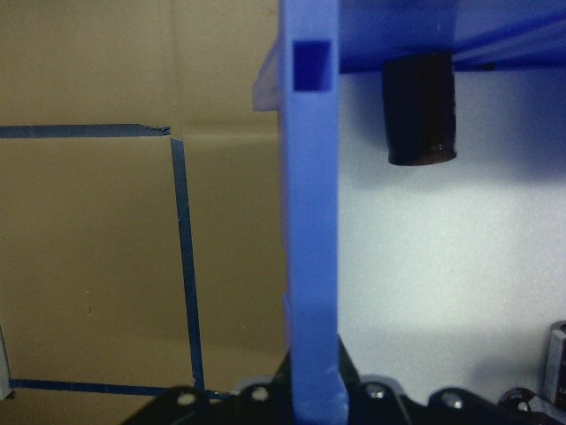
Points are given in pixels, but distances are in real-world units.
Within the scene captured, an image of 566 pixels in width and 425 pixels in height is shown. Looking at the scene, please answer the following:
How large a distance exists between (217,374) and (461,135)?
0.289 m

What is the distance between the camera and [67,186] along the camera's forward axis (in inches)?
13.59

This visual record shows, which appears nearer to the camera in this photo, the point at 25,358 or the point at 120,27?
the point at 120,27

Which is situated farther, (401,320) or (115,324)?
(115,324)

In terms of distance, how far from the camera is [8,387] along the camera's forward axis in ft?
1.318

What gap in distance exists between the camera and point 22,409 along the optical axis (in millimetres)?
410

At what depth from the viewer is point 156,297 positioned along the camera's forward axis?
35.7cm

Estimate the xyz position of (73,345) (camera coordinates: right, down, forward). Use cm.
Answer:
(-20.0, 12.5, 38.3)

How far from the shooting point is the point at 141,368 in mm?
379

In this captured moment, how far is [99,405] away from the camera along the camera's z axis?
396 mm

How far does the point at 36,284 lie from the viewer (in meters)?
0.372

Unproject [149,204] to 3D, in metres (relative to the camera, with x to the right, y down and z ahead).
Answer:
(-0.113, -0.006, 0.337)

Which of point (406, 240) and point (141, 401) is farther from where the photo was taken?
point (141, 401)

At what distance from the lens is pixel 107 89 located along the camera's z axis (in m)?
0.323

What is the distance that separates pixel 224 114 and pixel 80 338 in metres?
0.249

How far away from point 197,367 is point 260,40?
0.934 ft

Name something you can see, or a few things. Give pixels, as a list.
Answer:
- black capacitor [421, 105]

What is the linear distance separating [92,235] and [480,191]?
0.305 meters
